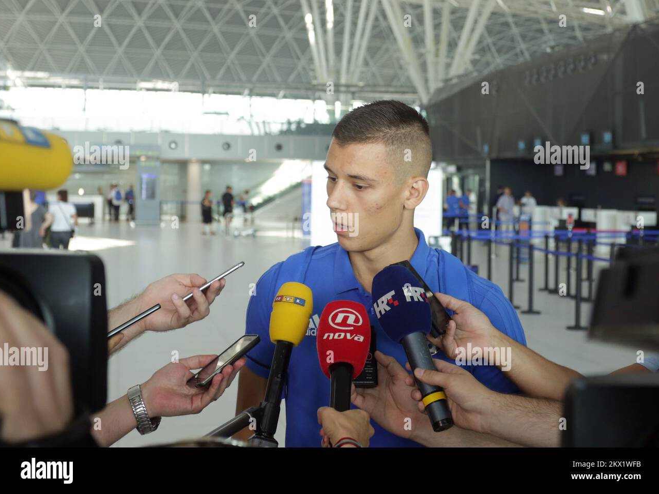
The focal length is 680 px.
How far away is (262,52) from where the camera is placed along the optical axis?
5601cm

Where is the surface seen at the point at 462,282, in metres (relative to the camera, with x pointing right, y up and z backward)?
(0.46, -0.12, -2.34)

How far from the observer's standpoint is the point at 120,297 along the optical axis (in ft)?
33.9

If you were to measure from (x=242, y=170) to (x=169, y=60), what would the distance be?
1475 centimetres

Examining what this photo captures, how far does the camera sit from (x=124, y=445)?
183 inches

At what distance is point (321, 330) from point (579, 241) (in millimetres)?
9071

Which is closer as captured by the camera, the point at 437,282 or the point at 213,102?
the point at 437,282

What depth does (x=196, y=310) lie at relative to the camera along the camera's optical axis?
2120mm

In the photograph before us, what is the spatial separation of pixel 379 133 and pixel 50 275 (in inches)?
60.3

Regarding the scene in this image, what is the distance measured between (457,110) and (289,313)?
2969 centimetres

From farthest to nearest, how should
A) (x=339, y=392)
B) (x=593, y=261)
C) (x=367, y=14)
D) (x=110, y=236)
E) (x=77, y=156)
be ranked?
(x=367, y=14) > (x=110, y=236) > (x=593, y=261) > (x=339, y=392) > (x=77, y=156)

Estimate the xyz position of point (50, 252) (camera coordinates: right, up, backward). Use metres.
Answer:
(-0.39, -0.01, -0.95)

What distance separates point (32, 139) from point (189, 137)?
4219 centimetres

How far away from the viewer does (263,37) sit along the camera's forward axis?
55.1 metres

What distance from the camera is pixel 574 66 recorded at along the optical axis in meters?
22.0

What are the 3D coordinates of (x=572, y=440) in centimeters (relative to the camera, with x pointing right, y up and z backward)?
(28, -23, -79)

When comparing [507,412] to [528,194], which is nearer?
[507,412]

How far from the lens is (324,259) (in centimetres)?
253

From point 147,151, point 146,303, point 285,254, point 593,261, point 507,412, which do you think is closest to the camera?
point 507,412

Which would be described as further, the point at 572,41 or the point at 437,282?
the point at 572,41

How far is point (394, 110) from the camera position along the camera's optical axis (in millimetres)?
2361

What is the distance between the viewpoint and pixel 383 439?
84.0 inches

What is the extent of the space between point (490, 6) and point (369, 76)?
34.3 m
